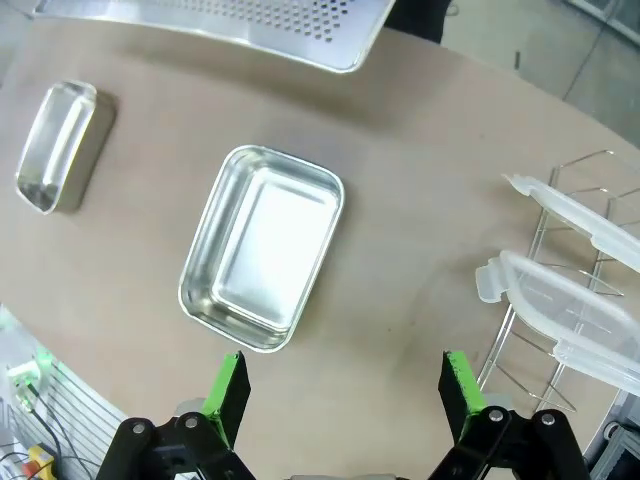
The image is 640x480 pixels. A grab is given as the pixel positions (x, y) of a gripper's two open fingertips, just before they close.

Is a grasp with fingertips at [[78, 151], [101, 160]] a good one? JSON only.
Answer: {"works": true}

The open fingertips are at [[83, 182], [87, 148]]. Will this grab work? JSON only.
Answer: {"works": false, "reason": "finger_hits_object"}

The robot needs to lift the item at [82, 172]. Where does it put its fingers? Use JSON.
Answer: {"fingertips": [[85, 108], [99, 76]]}

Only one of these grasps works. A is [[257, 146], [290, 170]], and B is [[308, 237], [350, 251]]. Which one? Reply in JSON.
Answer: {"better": "B", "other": "finger_hits_object"}

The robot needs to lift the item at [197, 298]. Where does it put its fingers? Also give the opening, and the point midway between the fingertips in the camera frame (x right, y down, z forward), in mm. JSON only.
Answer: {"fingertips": [[194, 224], [233, 239]], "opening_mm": 50, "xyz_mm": [-114, -19, 377]}

